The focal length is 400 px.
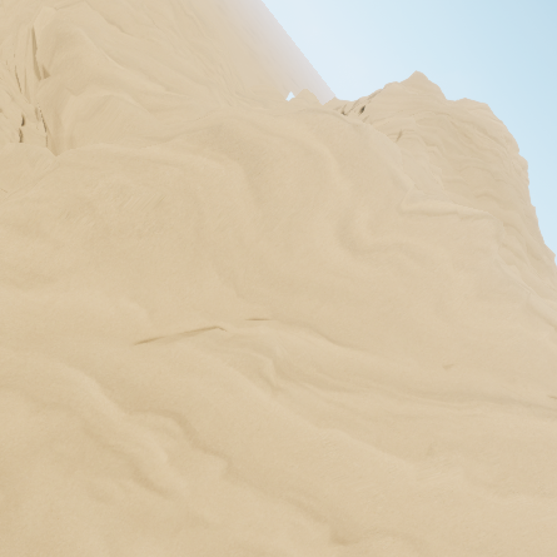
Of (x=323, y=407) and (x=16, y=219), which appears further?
(x=323, y=407)

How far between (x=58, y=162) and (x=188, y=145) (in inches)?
91.0

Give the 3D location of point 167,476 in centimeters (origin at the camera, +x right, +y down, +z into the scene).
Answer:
(-189, 331, 648)

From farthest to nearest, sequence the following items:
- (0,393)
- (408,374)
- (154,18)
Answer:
(154,18) > (408,374) > (0,393)

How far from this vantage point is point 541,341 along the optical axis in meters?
9.69

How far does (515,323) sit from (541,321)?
2.82 ft

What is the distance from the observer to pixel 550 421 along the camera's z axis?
8.30 m

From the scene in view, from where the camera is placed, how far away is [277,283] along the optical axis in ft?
28.0

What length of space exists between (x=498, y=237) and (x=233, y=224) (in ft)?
19.1

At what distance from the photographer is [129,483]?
6.20 meters

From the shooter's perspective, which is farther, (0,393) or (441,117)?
(441,117)

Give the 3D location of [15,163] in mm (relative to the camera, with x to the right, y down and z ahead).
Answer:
(-7277, -3189, 10376)

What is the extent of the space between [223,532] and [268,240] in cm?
537

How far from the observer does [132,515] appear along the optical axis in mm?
6198

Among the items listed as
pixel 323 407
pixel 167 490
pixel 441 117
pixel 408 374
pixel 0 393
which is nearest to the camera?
pixel 0 393

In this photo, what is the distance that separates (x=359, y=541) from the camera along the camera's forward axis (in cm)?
775

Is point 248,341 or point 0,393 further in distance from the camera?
point 248,341

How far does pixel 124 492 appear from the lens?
615 centimetres

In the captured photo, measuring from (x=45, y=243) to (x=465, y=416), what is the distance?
8.64 meters

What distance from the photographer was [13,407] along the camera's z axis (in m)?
5.81

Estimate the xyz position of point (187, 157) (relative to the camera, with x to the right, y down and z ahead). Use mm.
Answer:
(-1660, -2168, 7047)

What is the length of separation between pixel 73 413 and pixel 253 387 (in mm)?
3058

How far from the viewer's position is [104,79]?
1136 cm
